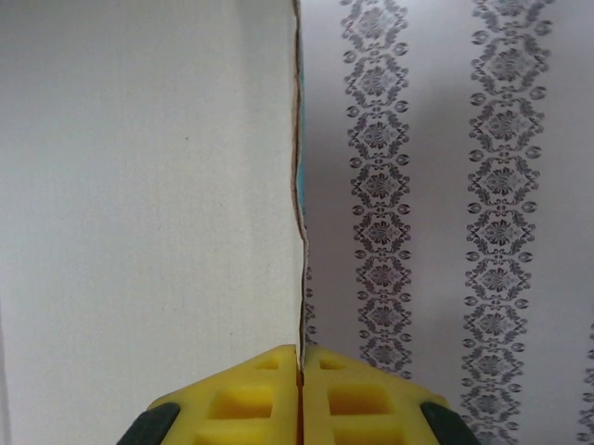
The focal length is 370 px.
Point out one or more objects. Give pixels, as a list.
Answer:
- thin panel (148, 185)

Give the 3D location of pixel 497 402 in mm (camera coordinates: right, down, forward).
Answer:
(265, 233, 477)

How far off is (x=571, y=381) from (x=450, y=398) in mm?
143

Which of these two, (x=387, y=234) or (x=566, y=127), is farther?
(x=387, y=234)

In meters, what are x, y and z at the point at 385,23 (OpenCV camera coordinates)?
(0.095, -0.218, 0.390)

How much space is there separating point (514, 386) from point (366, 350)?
19.1 cm

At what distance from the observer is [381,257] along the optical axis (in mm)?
468

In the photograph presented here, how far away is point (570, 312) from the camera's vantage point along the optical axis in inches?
16.44

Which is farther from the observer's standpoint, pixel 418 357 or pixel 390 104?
pixel 418 357

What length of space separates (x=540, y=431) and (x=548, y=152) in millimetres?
361

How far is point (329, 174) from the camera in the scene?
457 millimetres

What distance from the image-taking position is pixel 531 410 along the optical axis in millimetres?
466

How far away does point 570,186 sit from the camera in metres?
0.38

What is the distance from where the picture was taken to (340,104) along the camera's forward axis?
428mm

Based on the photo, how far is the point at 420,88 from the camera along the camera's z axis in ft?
1.31

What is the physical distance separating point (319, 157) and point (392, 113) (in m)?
0.10

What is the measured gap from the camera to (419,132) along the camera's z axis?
412mm

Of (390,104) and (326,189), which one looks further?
(326,189)
